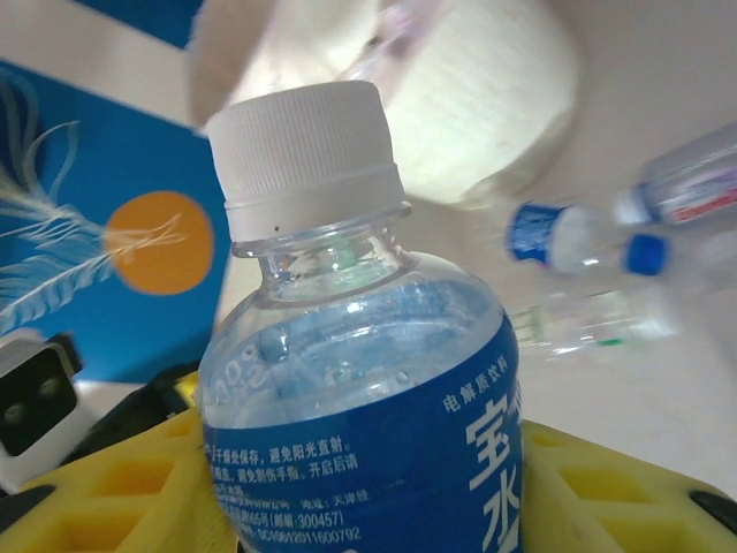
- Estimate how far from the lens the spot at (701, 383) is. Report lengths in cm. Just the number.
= 30.8
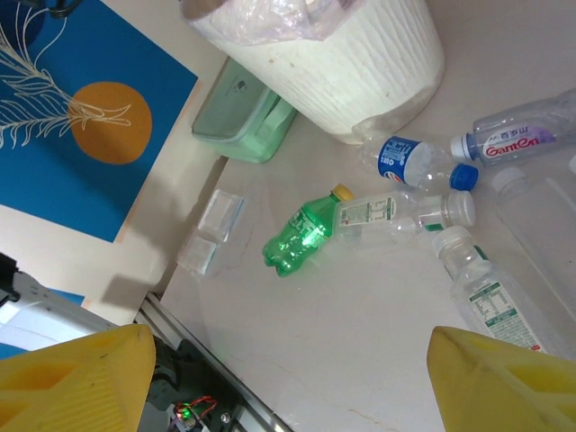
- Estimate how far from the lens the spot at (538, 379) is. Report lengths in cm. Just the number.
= 7.1
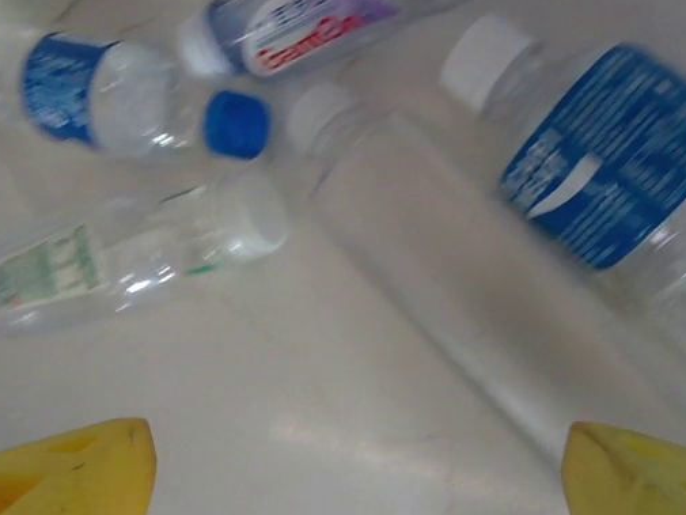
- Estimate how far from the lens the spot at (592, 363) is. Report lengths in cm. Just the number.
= 17.2
